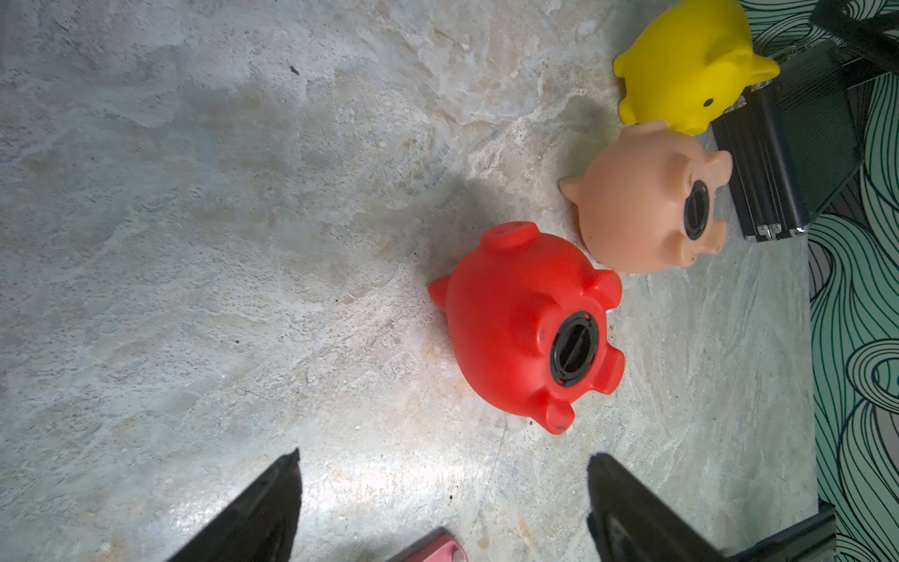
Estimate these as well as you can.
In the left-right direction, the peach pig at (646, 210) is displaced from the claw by one hundred fifty-five millimetres to the right.
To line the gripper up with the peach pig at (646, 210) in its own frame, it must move twenty-nine millimetres up.
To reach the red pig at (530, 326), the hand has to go right.
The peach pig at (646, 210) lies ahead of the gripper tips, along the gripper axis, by one hundred seventy-six millimetres.
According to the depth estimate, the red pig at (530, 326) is one hundred sixty-one millimetres from the camera.
